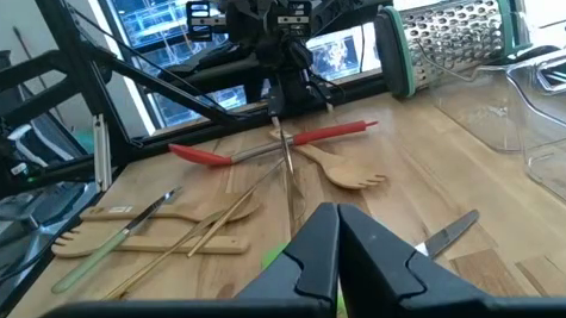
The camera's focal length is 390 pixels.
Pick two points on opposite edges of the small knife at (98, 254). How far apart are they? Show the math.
Actual span ≈ 21.4 cm
Edge pixels: (54, 292), (179, 187)
Span in the image = √((179 − 54)² + (292 − 187)²) = 163 px
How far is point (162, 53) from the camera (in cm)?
386.3
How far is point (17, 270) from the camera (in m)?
0.46
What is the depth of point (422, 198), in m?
0.41
